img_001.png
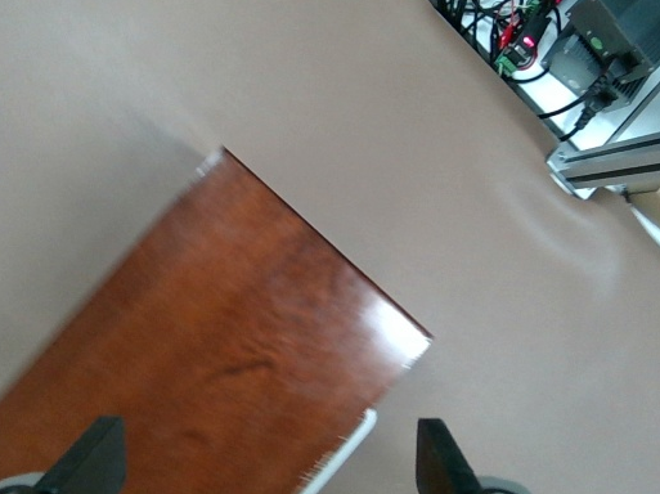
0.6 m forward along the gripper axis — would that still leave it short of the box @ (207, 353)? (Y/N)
N.
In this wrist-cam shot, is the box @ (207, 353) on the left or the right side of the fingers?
Left.
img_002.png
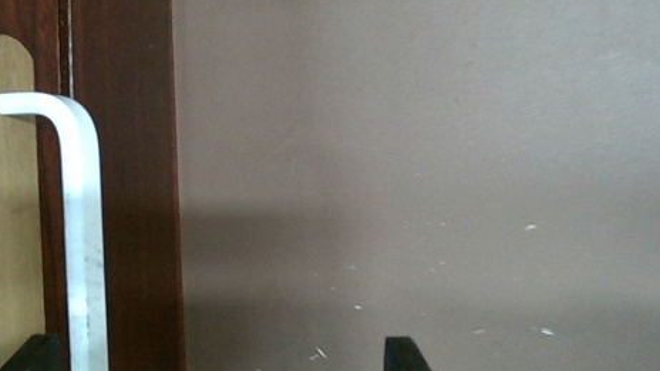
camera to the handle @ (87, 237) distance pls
0.179 m.
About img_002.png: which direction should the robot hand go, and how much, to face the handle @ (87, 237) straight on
Left by 0.045 m, up by 0.035 m.
